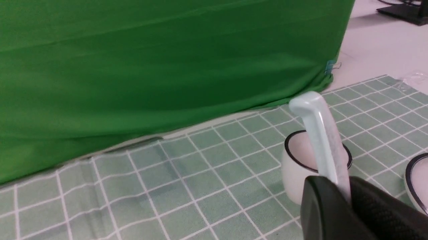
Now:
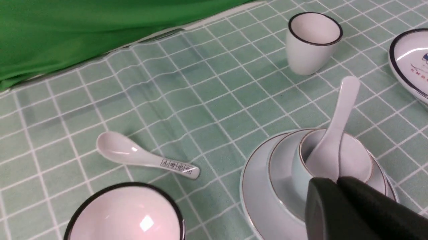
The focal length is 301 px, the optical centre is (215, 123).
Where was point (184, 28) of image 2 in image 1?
[163, 137]
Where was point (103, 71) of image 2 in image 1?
[48, 190]
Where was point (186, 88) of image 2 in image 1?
[151, 219]
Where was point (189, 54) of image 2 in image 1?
[164, 170]
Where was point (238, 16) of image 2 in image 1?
[227, 127]
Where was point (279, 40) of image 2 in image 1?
[273, 157]
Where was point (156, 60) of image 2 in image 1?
[120, 178]
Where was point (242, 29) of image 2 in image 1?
[230, 141]
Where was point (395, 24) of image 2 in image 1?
[403, 145]
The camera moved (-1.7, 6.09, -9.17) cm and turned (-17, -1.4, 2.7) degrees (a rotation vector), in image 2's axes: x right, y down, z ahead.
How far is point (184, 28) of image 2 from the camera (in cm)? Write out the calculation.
Match in image 1: (163, 137)
Lens distortion: small
Corrected for the turn = (163, 137) rotated by (17, 1.4, -2.7) degrees = (168, 49)
Disparity in y = 49 - 28 = 21 px
Pixels from centre = 49 - 123 = -74 px
Depth = (focal length * move down - pixels from centre * move ahead) / disparity = (301 * 6.09 - (-74) * (-9.17)) / 21 = (1833.09 - 678.58) / 21 = 1154.51 / 21 = 55.0 cm
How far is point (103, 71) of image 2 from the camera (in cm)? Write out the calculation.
Match in image 1: (48, 190)
Lens distortion: small
Corrected for the turn = (48, 190) rotated by (17, 1.4, -2.7) degrees = (63, 107)
Disparity in x = 63 - 103 = -40 px
Pixels from centre = 63 - 215 = -152 px
Depth = (focal length * move right - pixels from centre * move ahead) / disparity = (301 * (-1.7) - (-152) * (-9.17)) / (-40) = (-511.7 - 1393.84) / (-40) = -1905.54 / (-40) = 47.6 cm
